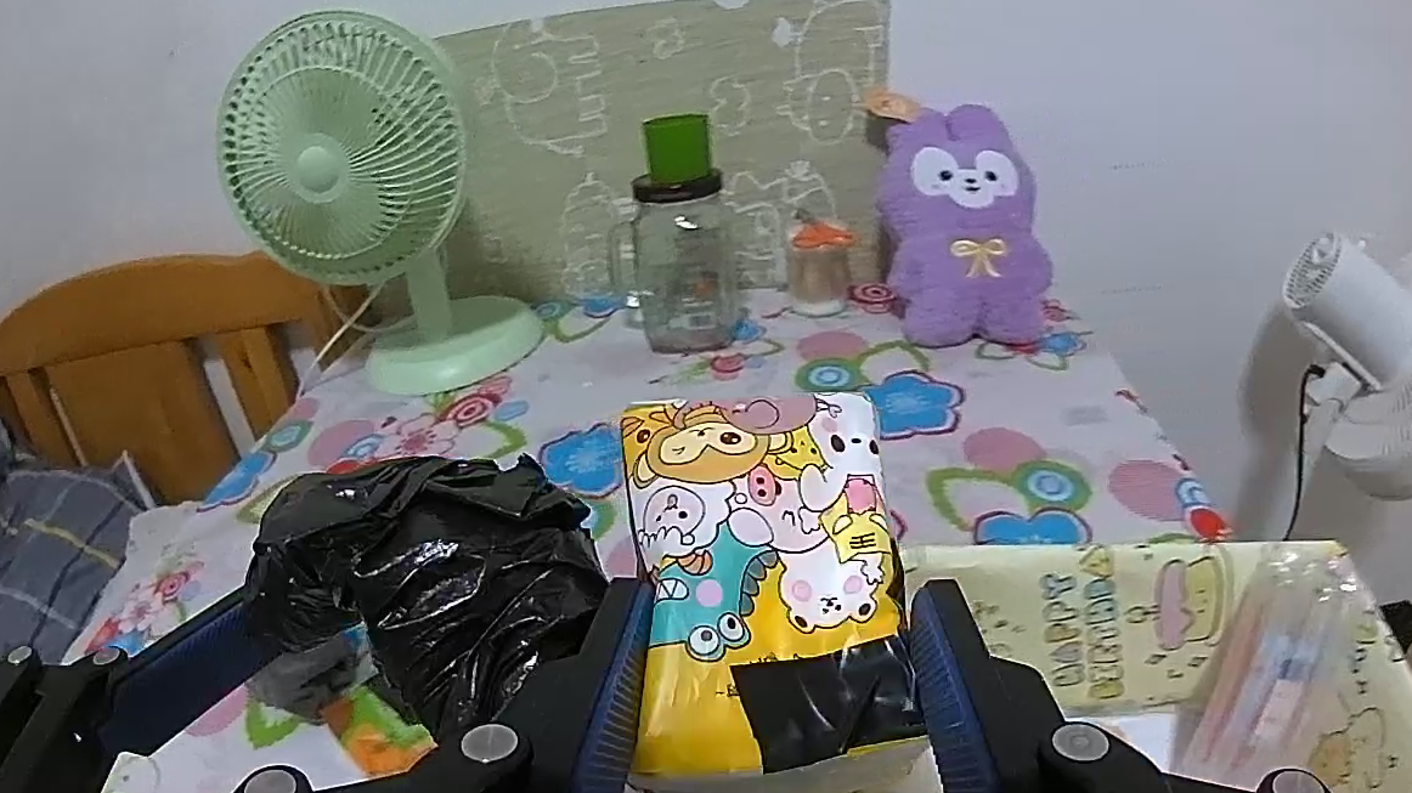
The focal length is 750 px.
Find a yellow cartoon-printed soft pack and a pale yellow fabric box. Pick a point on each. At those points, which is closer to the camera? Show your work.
Yellow cartoon-printed soft pack: pixel (766, 528), depth ~ 12.5 cm
Pale yellow fabric box: pixel (1276, 674), depth ~ 20.7 cm
Compare the depths: 12.5 < 20.7
Closer to the camera: yellow cartoon-printed soft pack
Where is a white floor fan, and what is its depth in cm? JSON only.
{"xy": [1398, 358], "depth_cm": 54.4}
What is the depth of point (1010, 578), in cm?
23.9
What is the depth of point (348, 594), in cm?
12.5
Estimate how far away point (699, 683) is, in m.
0.108
